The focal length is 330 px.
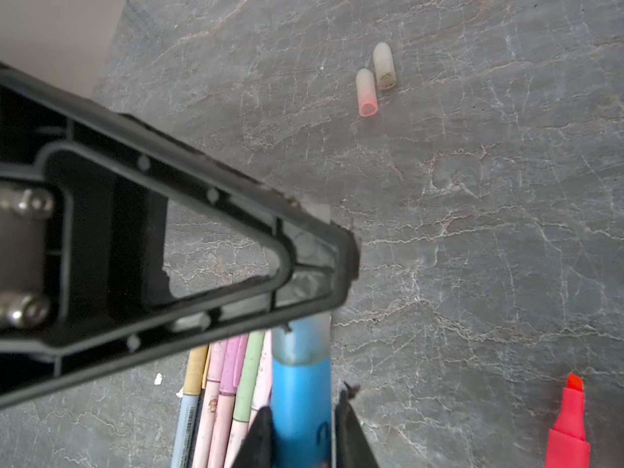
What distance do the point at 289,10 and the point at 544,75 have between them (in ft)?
0.896

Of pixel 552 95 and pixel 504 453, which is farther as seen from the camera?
pixel 552 95

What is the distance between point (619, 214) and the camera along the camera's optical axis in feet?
0.608

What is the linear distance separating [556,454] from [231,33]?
1.551 feet

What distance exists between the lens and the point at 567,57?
0.751 ft

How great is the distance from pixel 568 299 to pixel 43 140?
0.230 m

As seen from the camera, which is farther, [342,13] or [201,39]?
[201,39]

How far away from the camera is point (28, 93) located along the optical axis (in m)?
0.063

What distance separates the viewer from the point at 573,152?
206 millimetres

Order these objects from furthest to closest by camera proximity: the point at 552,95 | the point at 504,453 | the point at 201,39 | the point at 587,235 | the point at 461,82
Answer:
the point at 201,39
the point at 461,82
the point at 552,95
the point at 587,235
the point at 504,453

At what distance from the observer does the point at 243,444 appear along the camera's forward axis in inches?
3.01

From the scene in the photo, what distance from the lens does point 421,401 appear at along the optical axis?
189 mm

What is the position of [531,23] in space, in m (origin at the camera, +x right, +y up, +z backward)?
(0.160, 0.143, -0.249)

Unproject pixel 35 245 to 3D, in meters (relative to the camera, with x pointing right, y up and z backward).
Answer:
(-0.059, -0.002, -0.067)

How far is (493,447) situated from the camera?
17.0 cm

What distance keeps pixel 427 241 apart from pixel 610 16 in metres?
0.184

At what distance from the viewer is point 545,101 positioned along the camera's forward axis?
0.224 meters

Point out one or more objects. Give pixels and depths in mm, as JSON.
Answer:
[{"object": "thick blue plastic marker", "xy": [302, 382], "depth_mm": 79}]
